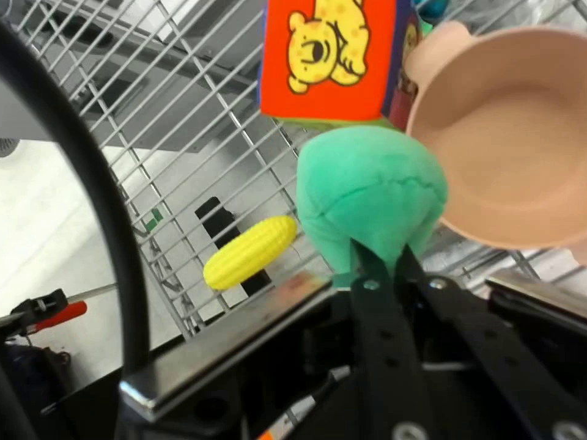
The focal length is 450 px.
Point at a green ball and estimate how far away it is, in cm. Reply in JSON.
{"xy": [371, 182], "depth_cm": 15.0}
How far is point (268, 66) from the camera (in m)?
0.26
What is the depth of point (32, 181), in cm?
157.4
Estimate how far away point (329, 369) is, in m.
0.12
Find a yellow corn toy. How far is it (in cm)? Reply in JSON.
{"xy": [241, 258], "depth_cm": 34.2}
